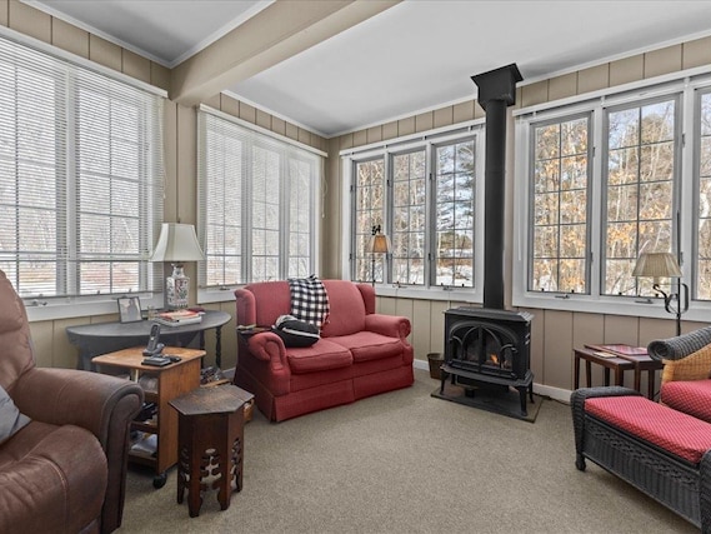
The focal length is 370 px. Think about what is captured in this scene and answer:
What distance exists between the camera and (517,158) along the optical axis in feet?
11.5

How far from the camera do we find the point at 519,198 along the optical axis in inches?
139

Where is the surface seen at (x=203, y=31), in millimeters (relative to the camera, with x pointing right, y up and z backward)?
(-1098, 1687, -2629)

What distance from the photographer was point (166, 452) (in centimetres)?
197

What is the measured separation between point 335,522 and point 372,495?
268mm

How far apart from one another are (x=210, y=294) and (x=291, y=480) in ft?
6.42

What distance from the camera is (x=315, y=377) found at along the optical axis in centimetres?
287

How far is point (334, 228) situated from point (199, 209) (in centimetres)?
190

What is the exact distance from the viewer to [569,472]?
2.18m

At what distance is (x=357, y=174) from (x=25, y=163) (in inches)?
129

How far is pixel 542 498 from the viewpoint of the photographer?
193 cm

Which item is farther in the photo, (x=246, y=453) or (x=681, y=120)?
(x=681, y=120)

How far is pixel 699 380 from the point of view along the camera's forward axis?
7.38 feet

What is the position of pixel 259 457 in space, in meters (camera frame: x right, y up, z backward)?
(-0.58, -1.14, -2.22)

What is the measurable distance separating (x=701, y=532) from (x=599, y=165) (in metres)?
2.61

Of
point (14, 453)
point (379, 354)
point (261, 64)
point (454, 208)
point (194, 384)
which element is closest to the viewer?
point (14, 453)

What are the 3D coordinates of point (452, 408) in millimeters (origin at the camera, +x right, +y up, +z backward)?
(793, -1156, -3084)

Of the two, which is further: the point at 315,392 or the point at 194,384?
the point at 315,392

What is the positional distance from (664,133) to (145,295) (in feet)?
14.0

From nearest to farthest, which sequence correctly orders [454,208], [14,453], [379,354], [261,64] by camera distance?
[14,453] < [261,64] < [379,354] < [454,208]

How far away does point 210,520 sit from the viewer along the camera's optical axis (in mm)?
1663

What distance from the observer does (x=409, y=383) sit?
3507 mm
